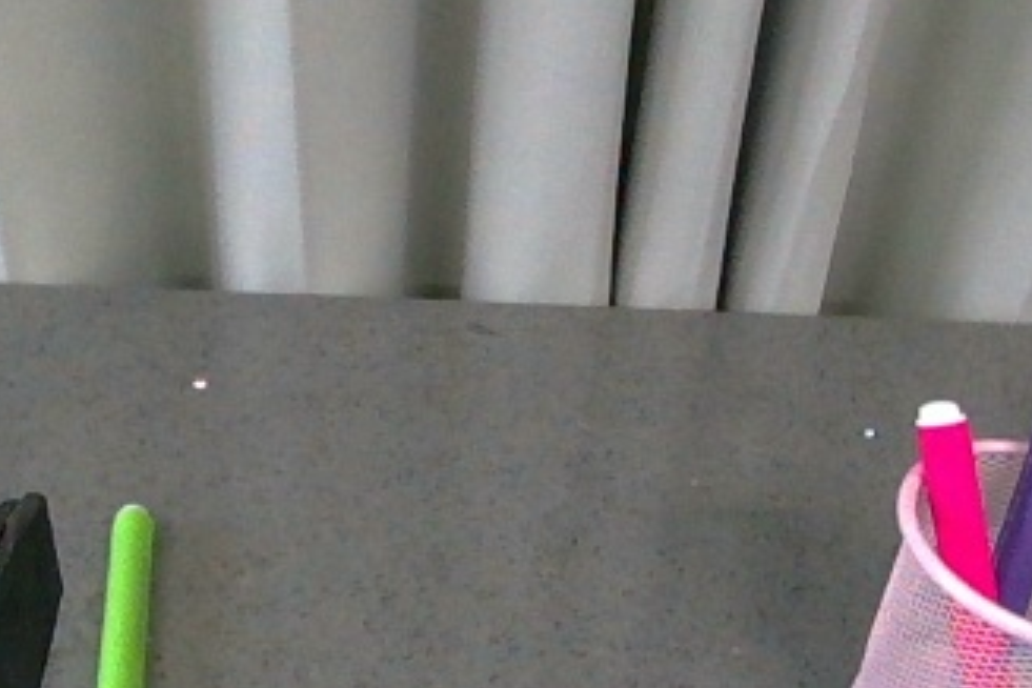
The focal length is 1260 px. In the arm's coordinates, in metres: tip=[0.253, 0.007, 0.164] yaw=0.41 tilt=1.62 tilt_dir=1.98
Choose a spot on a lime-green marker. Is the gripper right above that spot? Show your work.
Lime-green marker: at (127, 601)
Going straight down, the gripper lands: below the picture
Offset right in the picture ≈ -0.112 m
Offset up in the picture ≈ 0.270 m
Picture right, in the arm's axes = (cos(yaw), sin(yaw)) = (cos(0.41), sin(0.41)) = (0.917, 0.399)
Picture up, in the arm's axes = (-sin(yaw), cos(yaw)) = (-0.399, 0.917)
Move = offset right * picture right + offset up * picture up = -0.112 * (0.917, 0.399) + 0.270 * (-0.399, 0.917) = (-0.210, 0.203) m
Goal = tip + move = (0.253, 0.007) + (-0.210, 0.203) = (0.043, 0.210) m
Distance to move = sqrt((-0.210)^2 + 0.203^2) = 0.292 m
Lined up (within 0.02 m)? 0.292 >= 0.02, so no
